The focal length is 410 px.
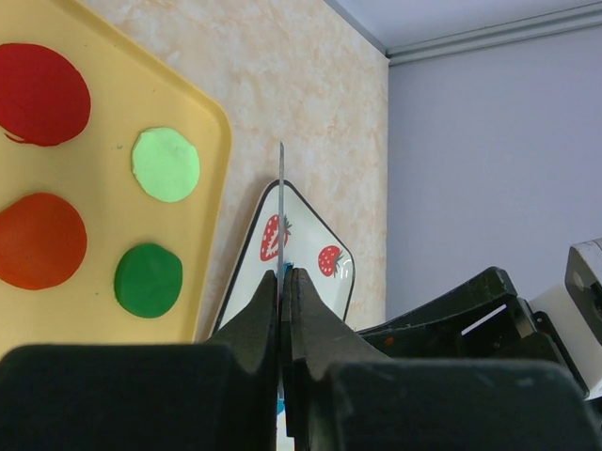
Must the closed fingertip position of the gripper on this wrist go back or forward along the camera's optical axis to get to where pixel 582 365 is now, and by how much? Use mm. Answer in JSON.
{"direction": "forward", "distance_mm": 65}

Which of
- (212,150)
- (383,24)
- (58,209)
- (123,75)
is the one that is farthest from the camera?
(383,24)

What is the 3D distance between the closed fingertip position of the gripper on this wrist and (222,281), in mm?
265

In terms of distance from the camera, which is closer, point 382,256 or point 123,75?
point 123,75

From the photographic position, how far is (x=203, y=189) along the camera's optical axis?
37.3cm

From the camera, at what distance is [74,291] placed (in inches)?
10.73

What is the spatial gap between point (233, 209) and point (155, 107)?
0.128 meters

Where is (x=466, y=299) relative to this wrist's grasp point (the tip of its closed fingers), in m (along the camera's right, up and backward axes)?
(0.104, -0.025, -0.097)

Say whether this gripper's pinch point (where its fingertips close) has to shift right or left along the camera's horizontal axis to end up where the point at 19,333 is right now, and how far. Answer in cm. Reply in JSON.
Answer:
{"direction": "left", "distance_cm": 16.9}

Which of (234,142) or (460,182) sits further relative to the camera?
(460,182)

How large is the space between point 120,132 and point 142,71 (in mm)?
53

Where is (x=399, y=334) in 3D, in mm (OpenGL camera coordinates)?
(60, -66, -249)

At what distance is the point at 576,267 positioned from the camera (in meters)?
0.208

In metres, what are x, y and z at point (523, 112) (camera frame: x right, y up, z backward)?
(0.390, 0.199, -0.720)

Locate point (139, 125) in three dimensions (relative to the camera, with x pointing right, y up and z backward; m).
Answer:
(-0.126, 0.078, -0.312)

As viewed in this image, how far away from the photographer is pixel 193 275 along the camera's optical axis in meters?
0.363

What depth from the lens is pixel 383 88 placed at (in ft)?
2.509

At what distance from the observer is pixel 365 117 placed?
2.274ft

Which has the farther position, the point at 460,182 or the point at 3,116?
the point at 460,182

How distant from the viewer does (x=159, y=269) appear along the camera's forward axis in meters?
0.327

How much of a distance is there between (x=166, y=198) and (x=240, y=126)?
127 millimetres

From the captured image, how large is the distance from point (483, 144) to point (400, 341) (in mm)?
618

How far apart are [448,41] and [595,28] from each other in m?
0.225

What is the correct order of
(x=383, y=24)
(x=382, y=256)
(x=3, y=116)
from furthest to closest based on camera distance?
(x=382, y=256), (x=383, y=24), (x=3, y=116)

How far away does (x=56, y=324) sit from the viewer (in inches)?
10.31

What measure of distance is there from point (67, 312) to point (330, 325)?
242 mm

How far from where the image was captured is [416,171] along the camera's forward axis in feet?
2.694
